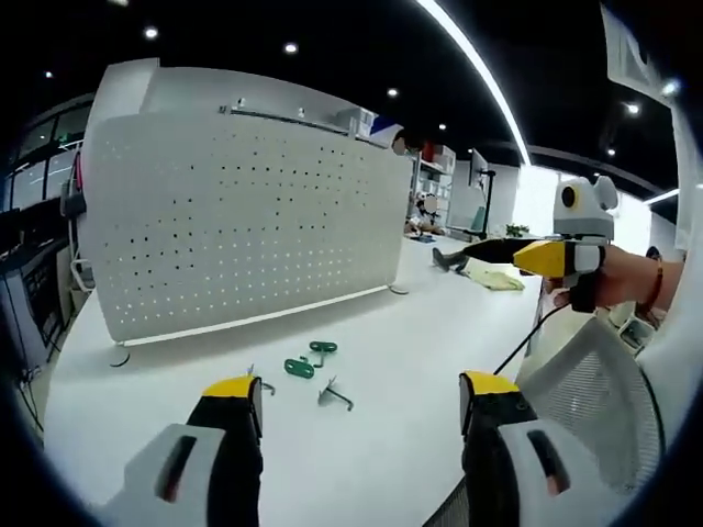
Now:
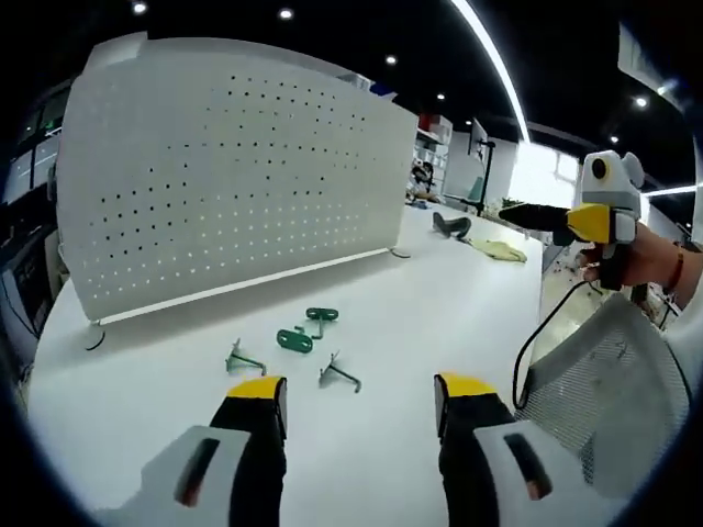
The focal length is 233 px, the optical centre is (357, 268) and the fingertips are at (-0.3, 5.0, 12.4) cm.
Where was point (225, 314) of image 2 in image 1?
[239, 344]
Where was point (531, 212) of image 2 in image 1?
[496, 248]
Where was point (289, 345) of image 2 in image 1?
[295, 371]
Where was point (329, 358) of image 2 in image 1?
[327, 382]
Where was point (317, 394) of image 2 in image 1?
[317, 412]
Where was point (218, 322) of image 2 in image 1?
[232, 350]
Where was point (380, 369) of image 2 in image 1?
[377, 392]
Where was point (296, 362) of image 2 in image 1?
[300, 386]
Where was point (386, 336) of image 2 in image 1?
[379, 365]
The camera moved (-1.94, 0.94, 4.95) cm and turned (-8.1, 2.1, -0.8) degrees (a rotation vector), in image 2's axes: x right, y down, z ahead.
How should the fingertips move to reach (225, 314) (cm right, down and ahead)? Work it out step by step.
In image 1: (239, 344)
Lens distortion: too large to triangulate
Depth by eye ≈ 29.0 cm
Right of the camera ≈ -18.8 cm
Down from the camera ≈ 6.5 cm
From the fingertips = (right, down, depth) - fingertips = (-18.8, 6.5, 29.0) - (-0.3, 5.0, 12.4) = (-18.5, 1.5, 16.6) cm
Would closing now pinch that exact spot? no
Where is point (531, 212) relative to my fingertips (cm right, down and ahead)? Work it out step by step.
In image 1: (496, 248)
Lens distortion: too large to triangulate
Depth by eye ≈ 17.3 cm
Right of the camera ≈ 16.7 cm
Down from the camera ≈ -5.4 cm
From the fingertips = (right, down, depth) - fingertips = (16.7, -5.4, 17.3) - (-0.3, 5.0, 12.4) = (17.0, -10.4, 4.9) cm
Would closing now pinch that exact spot? no
